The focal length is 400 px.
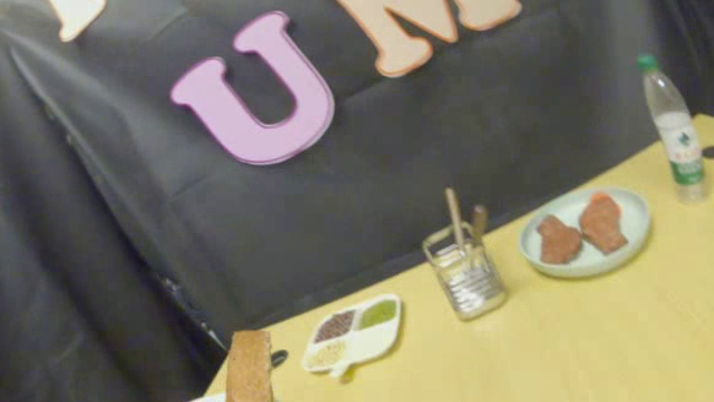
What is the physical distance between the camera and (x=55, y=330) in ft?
1.802

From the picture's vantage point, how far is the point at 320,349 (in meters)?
0.585

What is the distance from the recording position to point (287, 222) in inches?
35.02

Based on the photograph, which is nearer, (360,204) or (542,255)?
(542,255)

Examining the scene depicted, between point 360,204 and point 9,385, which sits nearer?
point 9,385

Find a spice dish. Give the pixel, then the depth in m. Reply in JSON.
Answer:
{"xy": [355, 332], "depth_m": 0.596}

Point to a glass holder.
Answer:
(466, 273)

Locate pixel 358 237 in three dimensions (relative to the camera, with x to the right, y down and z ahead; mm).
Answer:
(5, 90, 885)

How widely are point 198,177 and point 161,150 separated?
12.1 centimetres

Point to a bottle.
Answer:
[675,131]

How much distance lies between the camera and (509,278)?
1.912 ft

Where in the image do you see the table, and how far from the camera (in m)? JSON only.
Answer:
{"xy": [564, 353], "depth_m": 0.377}

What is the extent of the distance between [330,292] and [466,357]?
0.510 metres

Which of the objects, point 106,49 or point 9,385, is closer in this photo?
point 9,385

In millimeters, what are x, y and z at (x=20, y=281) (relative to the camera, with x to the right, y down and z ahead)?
(-613, 152, 536)

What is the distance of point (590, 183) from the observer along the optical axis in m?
0.782

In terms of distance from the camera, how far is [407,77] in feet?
2.581

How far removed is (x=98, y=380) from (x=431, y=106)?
904 millimetres

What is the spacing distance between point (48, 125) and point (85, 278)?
49.5 centimetres

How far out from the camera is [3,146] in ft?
2.109

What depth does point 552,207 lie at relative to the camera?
656 mm
